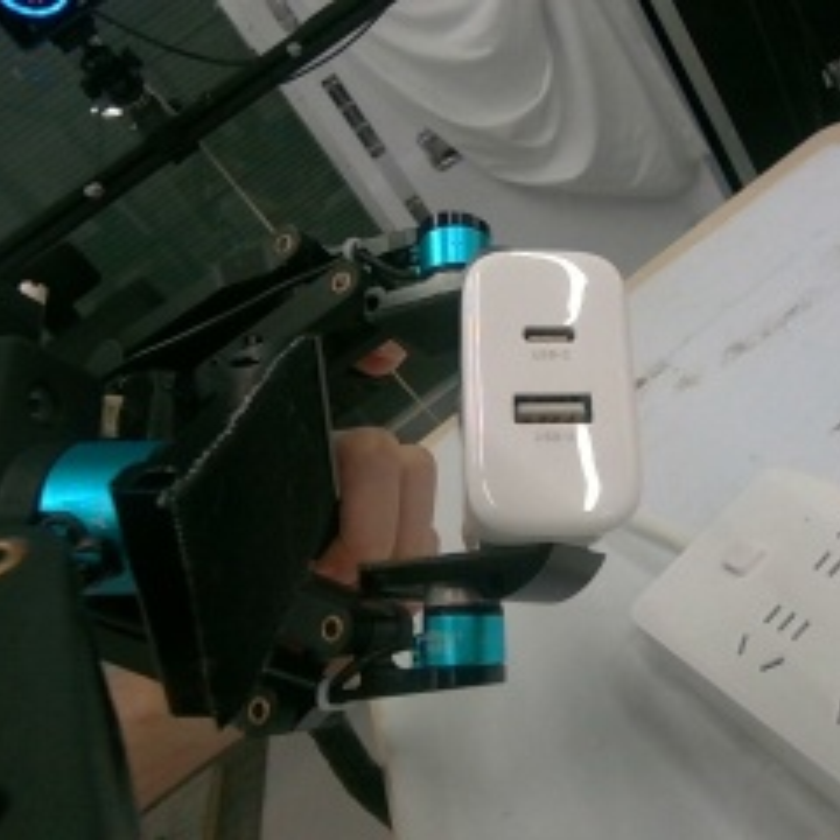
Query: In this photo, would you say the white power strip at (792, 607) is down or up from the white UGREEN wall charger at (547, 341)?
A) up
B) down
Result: B)
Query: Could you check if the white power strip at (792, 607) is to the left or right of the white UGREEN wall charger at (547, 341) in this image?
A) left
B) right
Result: B)
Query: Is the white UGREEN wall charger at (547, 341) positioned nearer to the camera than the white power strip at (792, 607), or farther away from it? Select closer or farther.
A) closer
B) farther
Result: A)
